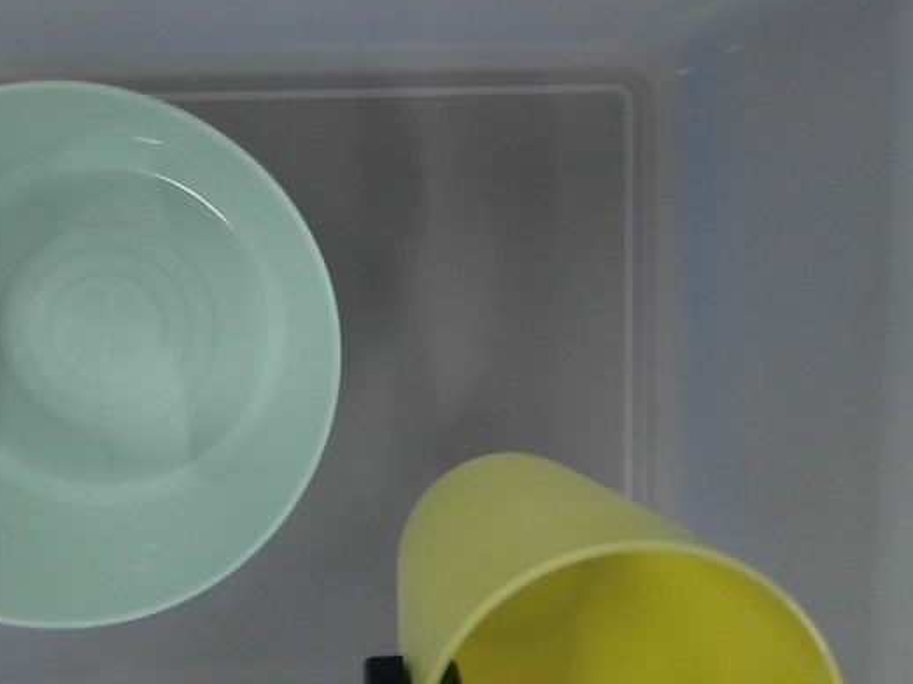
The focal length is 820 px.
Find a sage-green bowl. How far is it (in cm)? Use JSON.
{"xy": [56, 351], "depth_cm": 21.6}
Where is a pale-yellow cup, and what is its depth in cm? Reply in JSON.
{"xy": [545, 562], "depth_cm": 15.8}
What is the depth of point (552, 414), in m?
0.230
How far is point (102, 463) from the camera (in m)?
0.218
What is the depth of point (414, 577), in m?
0.173
